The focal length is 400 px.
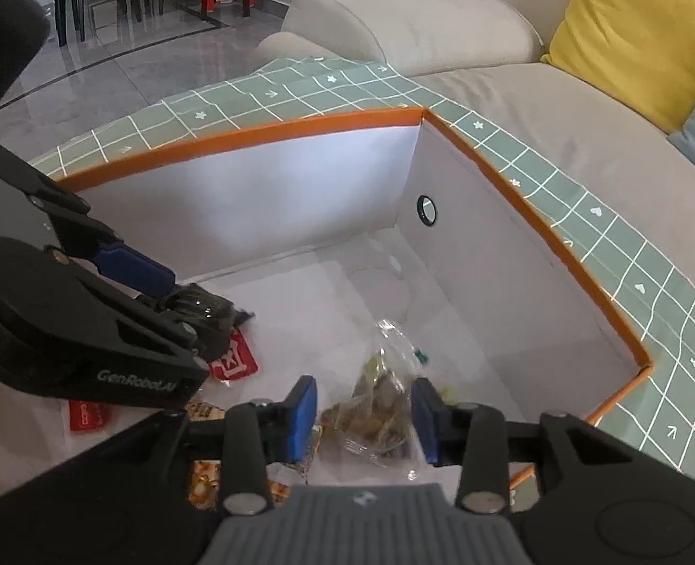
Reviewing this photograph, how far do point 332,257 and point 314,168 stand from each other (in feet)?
0.256

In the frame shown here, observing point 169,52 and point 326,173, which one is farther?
point 169,52

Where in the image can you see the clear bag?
(377,407)

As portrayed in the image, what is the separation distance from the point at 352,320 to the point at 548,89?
0.616 m

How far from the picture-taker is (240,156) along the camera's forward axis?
22.1cm

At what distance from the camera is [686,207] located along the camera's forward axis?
1.452 ft

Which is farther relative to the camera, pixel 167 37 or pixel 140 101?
pixel 167 37

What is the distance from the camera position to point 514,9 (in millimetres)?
817

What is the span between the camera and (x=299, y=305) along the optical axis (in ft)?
0.920

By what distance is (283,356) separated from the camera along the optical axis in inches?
10.08

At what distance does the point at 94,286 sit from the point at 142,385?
1.37 inches

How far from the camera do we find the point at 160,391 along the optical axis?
0.385 feet

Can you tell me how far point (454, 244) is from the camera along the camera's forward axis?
0.269 meters

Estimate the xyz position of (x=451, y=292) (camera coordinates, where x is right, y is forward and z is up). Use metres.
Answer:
(0.075, 0.286, -0.007)

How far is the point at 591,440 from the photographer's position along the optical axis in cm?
7.1

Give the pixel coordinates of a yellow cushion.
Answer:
(637, 28)

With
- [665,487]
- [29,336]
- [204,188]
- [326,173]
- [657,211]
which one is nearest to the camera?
[665,487]

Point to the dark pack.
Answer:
[204,305]

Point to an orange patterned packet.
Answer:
(204, 483)

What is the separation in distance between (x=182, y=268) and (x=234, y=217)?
2.14 inches

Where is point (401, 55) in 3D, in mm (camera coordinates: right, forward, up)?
(86, 595, 376)
